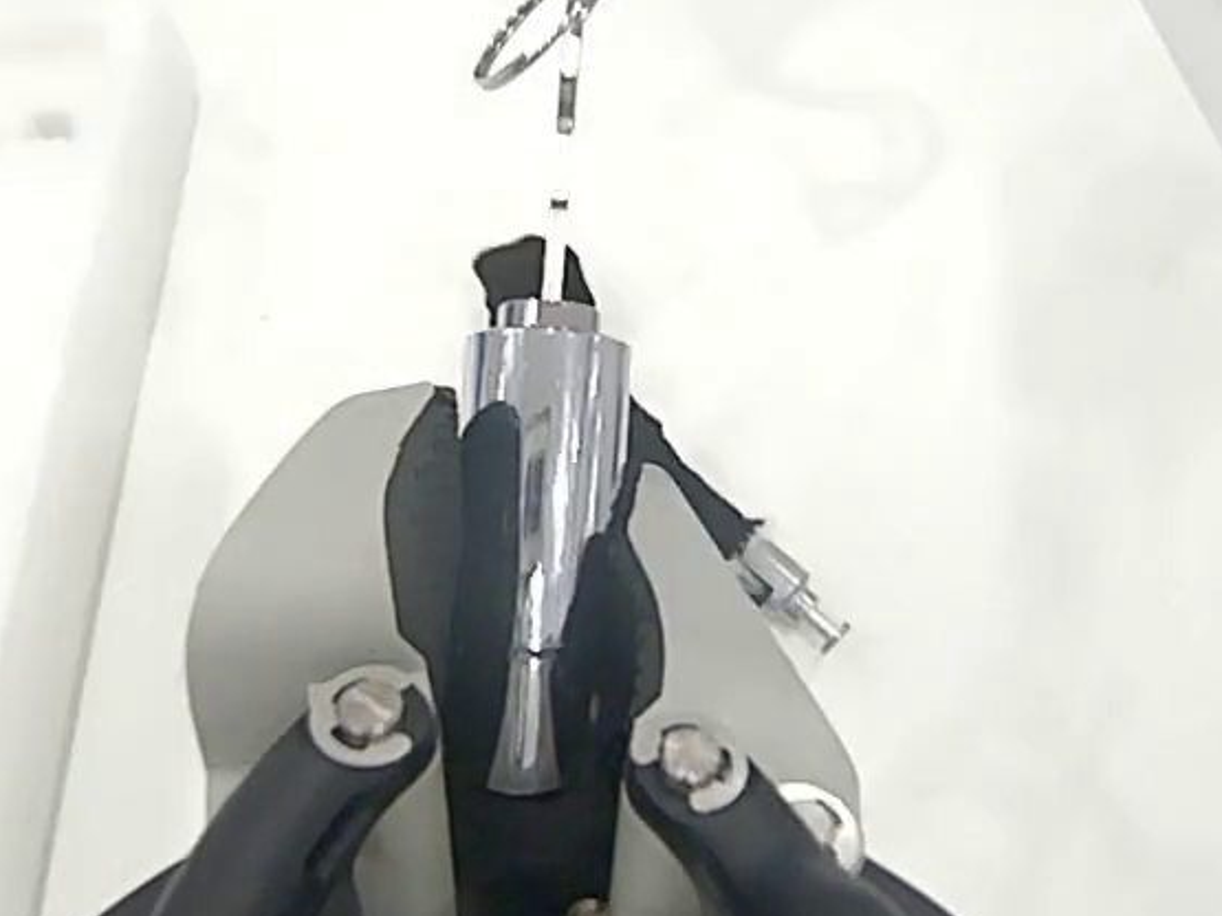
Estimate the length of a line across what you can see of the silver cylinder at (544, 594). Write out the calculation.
Physical span ≈ 5.2 cm
Endpoints: (544, 300), (544, 791)
Span in pixels = 791 − 300 = 491 px
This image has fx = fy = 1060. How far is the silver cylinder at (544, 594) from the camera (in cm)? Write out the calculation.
Depth = focal length × physical span / span in pixels = 1060 × 5.2 / 491 = 11.2 cm
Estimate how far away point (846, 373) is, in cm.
32.5
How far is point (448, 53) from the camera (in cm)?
39.1
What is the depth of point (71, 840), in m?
0.27
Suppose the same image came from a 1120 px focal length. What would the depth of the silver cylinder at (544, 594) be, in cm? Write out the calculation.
Depth = focal length × physical span / span in pixels = 1120 × 5.2 / 491 = 11.9 cm
